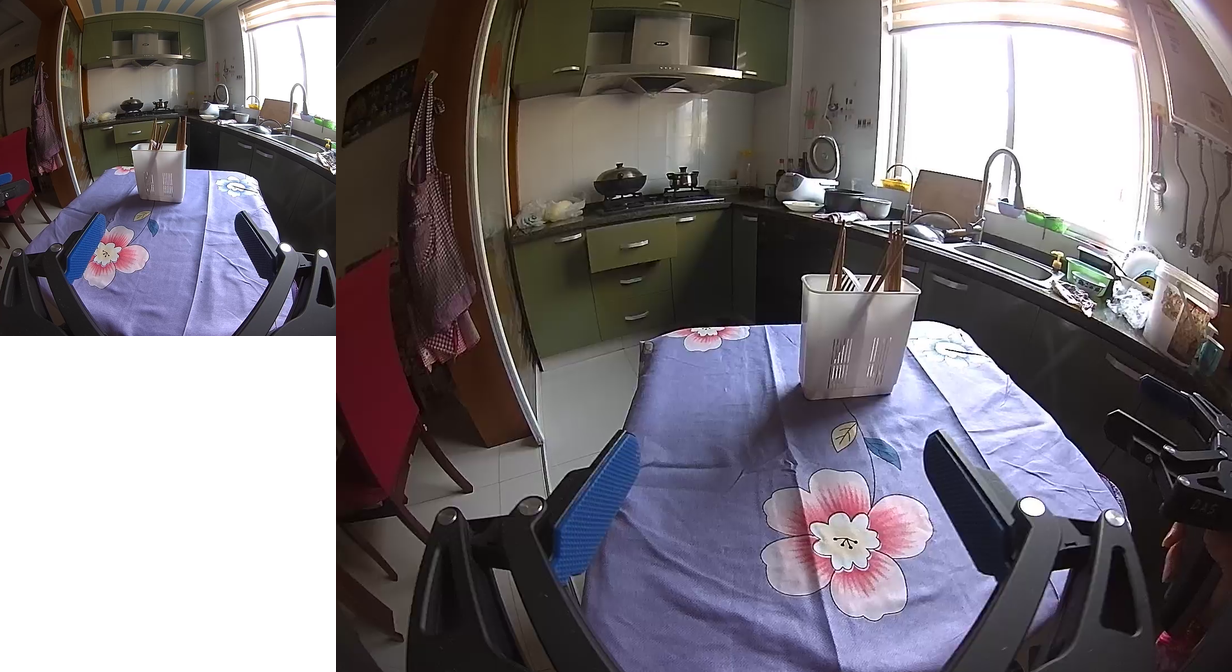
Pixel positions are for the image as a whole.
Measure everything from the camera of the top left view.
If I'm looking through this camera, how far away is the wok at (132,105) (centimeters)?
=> Roughly 195.8 centimeters from the viewpoint.
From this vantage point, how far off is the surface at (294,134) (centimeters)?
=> Somewhere near 101.0 centimeters.
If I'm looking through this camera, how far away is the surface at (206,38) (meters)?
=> Roughly 1.749 meters from the viewpoint.
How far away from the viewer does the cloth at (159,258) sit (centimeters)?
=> Around 28.4 centimeters.
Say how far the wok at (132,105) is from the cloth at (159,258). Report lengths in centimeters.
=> 201.0 centimeters or so.
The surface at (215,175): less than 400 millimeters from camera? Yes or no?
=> No
